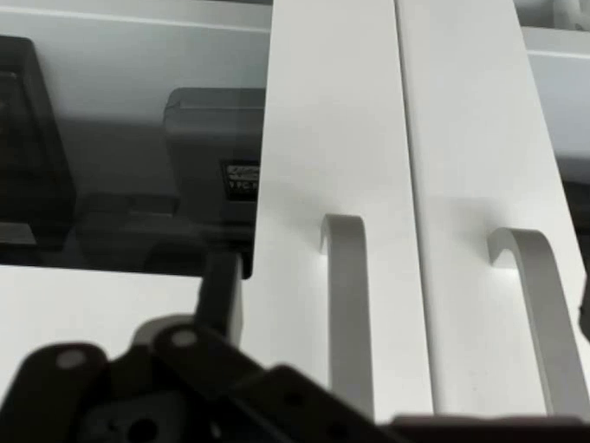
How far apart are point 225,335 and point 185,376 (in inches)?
0.86

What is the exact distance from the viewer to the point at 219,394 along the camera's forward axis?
95 millimetres

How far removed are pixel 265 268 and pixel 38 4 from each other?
263mm

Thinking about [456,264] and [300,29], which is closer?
[456,264]

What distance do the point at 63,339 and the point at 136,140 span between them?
0.287 m

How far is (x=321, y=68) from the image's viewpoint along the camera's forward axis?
30.4 centimetres

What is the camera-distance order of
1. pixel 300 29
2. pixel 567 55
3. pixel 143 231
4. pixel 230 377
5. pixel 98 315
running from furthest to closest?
1. pixel 143 231
2. pixel 567 55
3. pixel 300 29
4. pixel 98 315
5. pixel 230 377

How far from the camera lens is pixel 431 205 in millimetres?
266

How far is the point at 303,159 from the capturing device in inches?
10.71

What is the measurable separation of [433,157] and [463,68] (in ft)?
0.206

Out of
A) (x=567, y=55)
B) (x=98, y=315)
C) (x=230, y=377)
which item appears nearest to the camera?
(x=230, y=377)

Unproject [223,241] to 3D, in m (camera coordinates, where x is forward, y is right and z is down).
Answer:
(0.528, -0.059, 0.016)

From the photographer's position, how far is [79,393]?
3.88 inches

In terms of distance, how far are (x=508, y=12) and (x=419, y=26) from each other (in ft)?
0.180

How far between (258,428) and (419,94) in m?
0.241

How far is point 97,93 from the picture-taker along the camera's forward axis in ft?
1.461

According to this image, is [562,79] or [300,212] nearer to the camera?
[300,212]

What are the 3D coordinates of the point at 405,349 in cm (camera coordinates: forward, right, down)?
(22.9, 4.0, 4.6)

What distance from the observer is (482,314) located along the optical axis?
0.241 metres

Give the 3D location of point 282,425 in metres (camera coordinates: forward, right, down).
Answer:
(0.086, -0.002, 0.028)

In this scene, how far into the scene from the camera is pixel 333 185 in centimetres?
26.6

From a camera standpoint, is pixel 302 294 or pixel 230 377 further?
pixel 302 294

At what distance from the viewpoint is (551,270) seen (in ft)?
0.749
